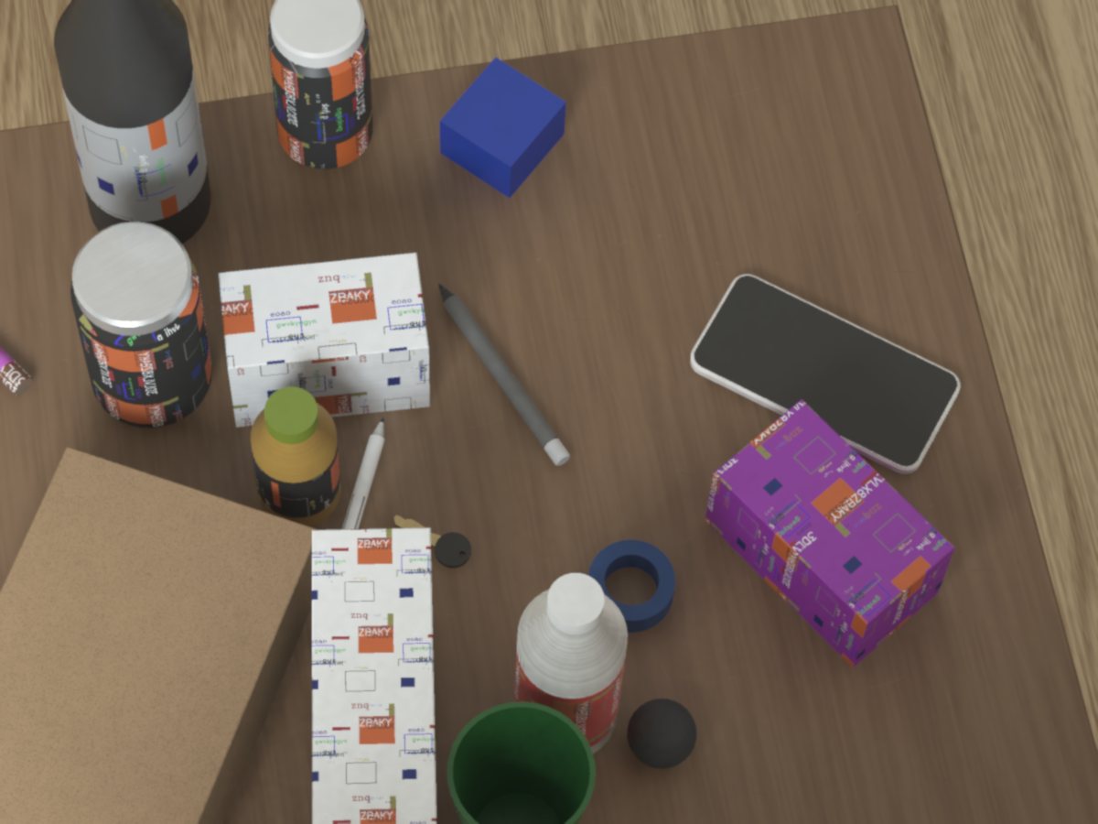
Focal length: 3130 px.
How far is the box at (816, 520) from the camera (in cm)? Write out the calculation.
True size ≈ 13.9 cm
Endpoints: (744, 448), (911, 615)
Size in the image = √((911 − 744)² + (615 − 448)²) = 236 px
Depth = focal length × true size ÷ size in the image = 3130 × 13.9 ÷ 236 = 184.4 cm
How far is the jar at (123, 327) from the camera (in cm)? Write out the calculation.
True size ≈ 7.1 cm
Endpoints: (80, 335), (203, 314)
Size in the image = √((203 − 80)² + (335 − 314)²) = 125 px
Depth = focal length × true size ÷ size in the image = 3130 × 7.1 ÷ 125 = 177.8 cm
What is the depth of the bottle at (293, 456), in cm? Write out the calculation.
True size ≈ 4.8 cm
Endpoints: (254, 460), (338, 453)
Size in the image = √((338 − 254)² + (460 − 453)²) = 84 px
Depth = focal length × true size ÷ size in the image = 3130 × 4.8 ÷ 84 = 178.9 cm
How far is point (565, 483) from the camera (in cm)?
187.2
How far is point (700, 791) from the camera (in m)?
1.791
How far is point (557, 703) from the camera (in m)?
1.713
